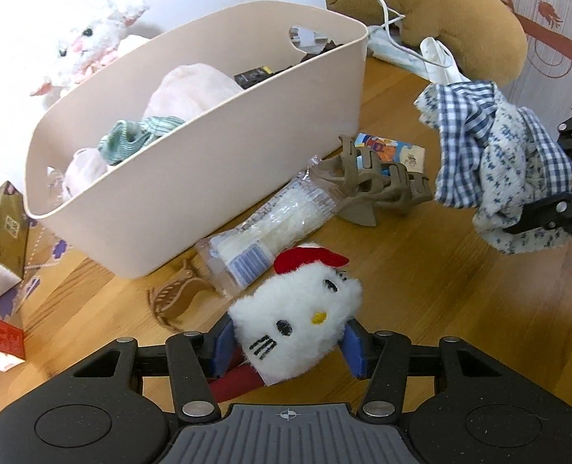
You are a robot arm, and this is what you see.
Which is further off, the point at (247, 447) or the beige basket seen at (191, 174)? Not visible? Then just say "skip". beige basket seen at (191, 174)
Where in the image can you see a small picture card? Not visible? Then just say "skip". (393, 150)
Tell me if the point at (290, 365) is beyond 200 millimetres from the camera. No
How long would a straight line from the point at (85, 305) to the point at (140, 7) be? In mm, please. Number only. 355
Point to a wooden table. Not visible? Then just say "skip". (433, 314)
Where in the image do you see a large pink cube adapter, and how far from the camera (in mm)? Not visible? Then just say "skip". skip
